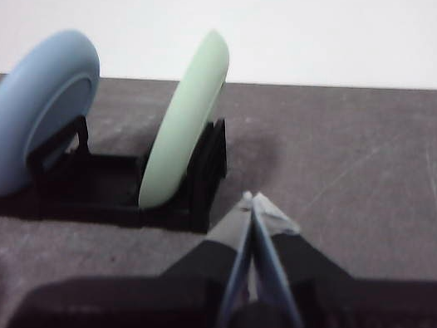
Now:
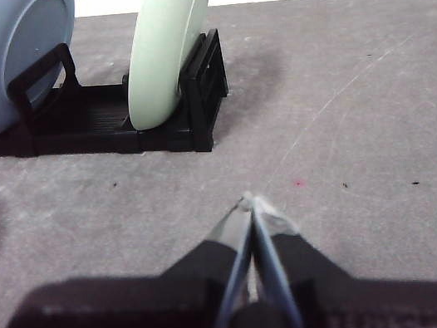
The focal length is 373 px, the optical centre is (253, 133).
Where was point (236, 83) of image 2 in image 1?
[235, 165]
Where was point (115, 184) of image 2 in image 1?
[113, 259]
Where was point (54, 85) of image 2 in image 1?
[66, 150]
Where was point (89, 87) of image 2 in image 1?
[98, 156]
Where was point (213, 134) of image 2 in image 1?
[209, 216]
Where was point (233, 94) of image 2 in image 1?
[231, 175]
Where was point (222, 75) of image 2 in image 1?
[223, 158]
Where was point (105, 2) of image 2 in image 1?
[120, 67]
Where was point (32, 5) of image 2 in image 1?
[65, 86]
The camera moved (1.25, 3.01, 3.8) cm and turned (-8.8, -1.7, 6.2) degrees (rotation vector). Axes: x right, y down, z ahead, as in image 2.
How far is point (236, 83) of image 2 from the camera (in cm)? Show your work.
In image 1: (235, 165)
Lens distortion: small
Without the rotation = (235, 165) rotated by (8.8, 1.7, -6.2) degrees = (247, 109)
Parallax in y = 109 − 83 = 26 px
Pixels from centre = 109 − 133 = -24 px
Depth = (focal length × move down − pixels from centre × move ahead) ÷ parallax = (373 × 3.01 − (-24) × 3.8) ÷ 26 = (1122.73 − (-91.2)) ÷ 26 = 1213.93 ÷ 26 = 46.7 cm
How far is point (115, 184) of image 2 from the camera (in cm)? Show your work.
In image 1: (113, 259)
Lens distortion: small
Without the rotation = (113, 259) rotated by (8.8, 1.7, -6.2) degrees = (142, 210)
Parallax in x = 142 − 115 = 27 px
Pixels from centre = 142 − 253 = -111 px
Depth = (focal length × move right − pixels from centre × move ahead) ÷ parallax = (373 × 1.25 − (-111) × 3.8) ÷ 27 = (466.25 − (-421.8)) ÷ 27 = 888.05 ÷ 27 = 32.9 cm
